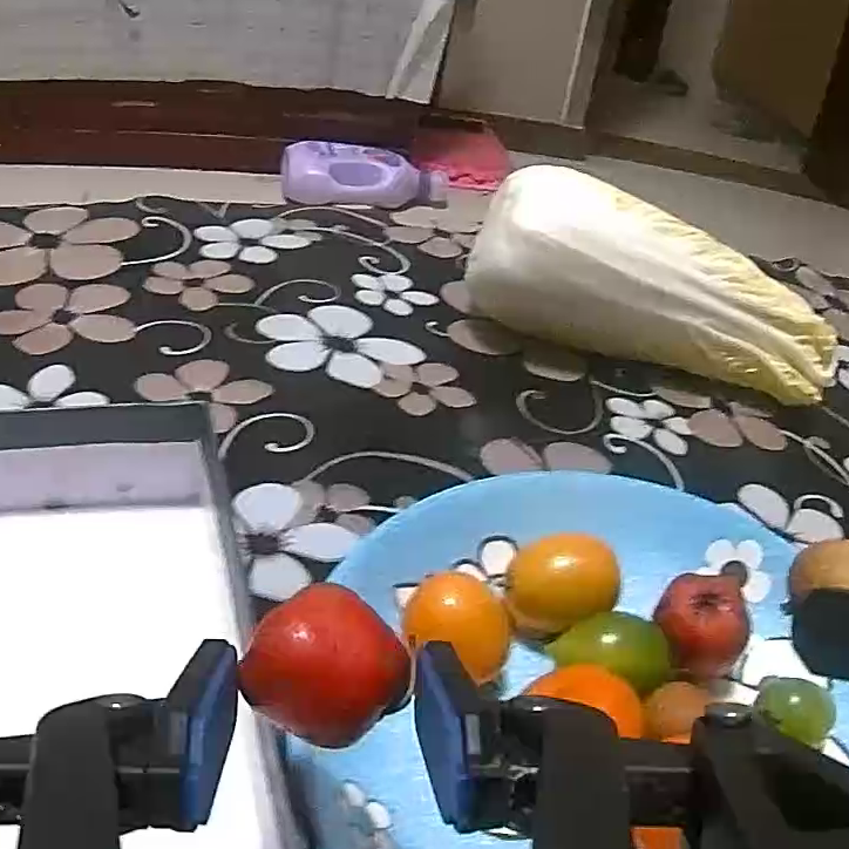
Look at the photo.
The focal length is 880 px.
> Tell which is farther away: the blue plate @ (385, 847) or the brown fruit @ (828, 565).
The blue plate.
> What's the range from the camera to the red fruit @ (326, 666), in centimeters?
14.8 cm.
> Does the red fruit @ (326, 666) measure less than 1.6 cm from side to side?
No.
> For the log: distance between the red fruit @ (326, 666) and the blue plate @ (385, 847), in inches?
3.5 in.
